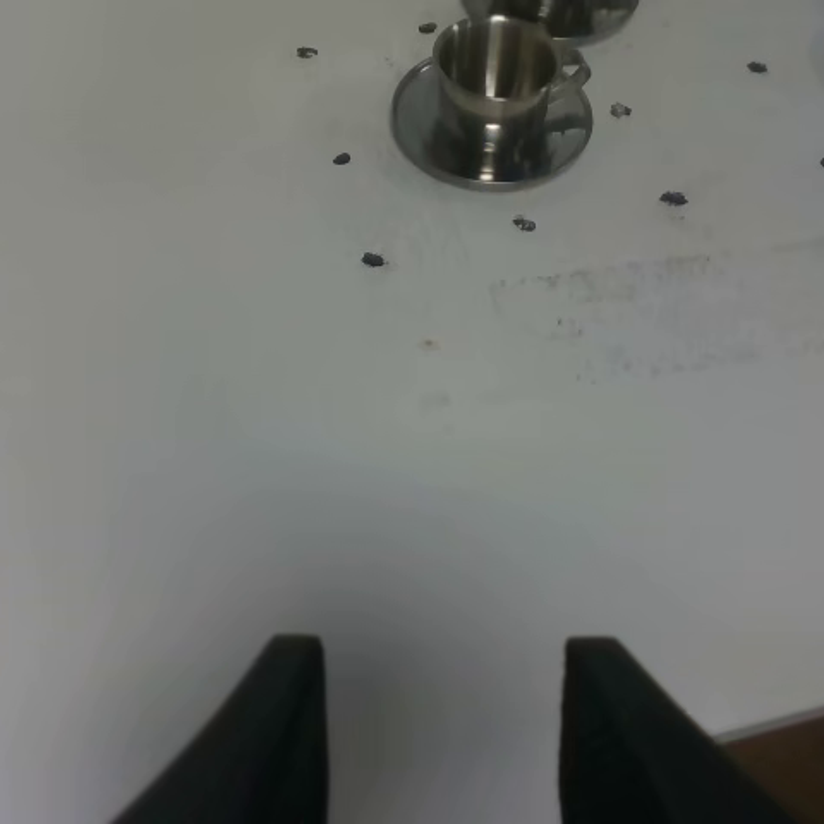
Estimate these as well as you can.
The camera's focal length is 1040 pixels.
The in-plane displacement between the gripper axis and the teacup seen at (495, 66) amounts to 3.1 cm to the right and 3.7 cm up.
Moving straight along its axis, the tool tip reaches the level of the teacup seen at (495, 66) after 39.6 cm.
